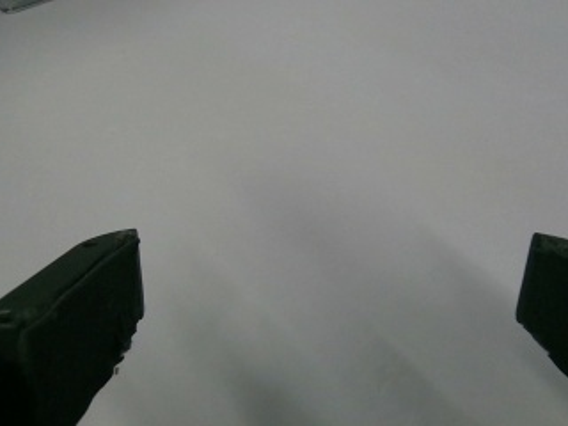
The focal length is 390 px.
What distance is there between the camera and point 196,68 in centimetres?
22.9

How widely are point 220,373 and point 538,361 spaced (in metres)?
0.10

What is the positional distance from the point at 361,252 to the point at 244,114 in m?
0.10

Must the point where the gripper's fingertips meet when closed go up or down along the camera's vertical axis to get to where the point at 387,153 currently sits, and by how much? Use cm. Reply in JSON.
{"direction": "up", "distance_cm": 3.4}

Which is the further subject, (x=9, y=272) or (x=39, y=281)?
(x=9, y=272)

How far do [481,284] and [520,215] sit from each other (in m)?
0.04

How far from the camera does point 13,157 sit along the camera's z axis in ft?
0.62

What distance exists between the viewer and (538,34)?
23.7 cm

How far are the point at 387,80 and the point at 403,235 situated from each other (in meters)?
0.10

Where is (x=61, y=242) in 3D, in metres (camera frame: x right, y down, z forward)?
(-0.091, 0.012, 0.158)

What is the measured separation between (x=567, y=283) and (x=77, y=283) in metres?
0.09

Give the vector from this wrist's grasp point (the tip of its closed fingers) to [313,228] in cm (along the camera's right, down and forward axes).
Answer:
(0.1, 0.0, 4.5)

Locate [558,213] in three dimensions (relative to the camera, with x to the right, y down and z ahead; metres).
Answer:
(0.113, 0.000, 0.155)

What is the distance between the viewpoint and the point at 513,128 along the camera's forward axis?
0.612 ft

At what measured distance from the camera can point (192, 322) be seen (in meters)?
0.14

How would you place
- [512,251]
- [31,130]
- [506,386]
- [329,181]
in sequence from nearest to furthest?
[506,386] < [512,251] < [329,181] < [31,130]

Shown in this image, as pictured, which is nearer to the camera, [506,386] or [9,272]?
[506,386]

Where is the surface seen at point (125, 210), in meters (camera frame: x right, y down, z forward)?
(-0.068, -0.001, 0.167)

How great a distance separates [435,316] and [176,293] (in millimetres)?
93

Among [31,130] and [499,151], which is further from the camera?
[31,130]

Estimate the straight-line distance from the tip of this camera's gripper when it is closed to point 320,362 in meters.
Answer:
0.04

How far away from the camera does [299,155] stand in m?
0.18

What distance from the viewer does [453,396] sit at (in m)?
0.12

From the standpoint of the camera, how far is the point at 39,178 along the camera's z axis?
0.18 m

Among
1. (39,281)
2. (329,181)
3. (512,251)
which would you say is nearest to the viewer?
(39,281)

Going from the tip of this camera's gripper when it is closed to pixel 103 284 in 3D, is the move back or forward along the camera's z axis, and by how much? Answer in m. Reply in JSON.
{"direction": "back", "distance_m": 0.040}

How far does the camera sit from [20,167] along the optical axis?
0.608 ft
